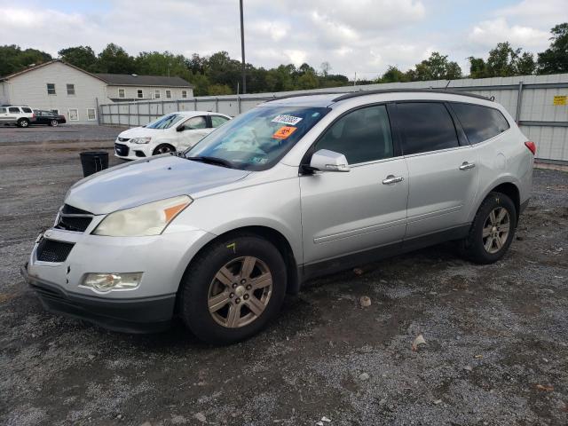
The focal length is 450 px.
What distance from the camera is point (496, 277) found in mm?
4477

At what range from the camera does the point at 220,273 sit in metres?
3.00

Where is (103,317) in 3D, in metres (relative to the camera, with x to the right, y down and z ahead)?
(-1.14, 0.66, 2.87)

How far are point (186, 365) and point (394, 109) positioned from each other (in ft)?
8.96

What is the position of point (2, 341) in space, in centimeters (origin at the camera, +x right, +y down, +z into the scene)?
(-205, 93, 330)

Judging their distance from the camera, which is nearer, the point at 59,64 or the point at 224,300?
the point at 224,300

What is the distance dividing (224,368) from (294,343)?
0.55 meters

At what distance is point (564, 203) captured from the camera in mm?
7645

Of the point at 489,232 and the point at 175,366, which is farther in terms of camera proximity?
the point at 489,232

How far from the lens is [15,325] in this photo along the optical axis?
3543 mm

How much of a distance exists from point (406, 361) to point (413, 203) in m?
1.49

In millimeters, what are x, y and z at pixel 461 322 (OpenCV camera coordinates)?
(1391, 857, 3539)

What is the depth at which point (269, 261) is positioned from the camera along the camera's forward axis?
126 inches

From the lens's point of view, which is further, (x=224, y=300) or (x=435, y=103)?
(x=435, y=103)

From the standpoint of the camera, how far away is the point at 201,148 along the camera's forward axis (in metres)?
4.20

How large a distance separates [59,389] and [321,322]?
1851mm

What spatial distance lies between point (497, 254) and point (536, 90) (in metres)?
8.74

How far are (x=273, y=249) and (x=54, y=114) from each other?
152ft

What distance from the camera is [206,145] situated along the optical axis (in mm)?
4215

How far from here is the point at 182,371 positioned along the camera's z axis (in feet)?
9.55

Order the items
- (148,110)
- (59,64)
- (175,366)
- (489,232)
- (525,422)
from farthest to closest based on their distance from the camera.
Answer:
(59,64) → (148,110) → (489,232) → (175,366) → (525,422)

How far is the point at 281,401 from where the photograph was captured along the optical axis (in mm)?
2611

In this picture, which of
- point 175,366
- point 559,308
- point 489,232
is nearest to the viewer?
point 175,366
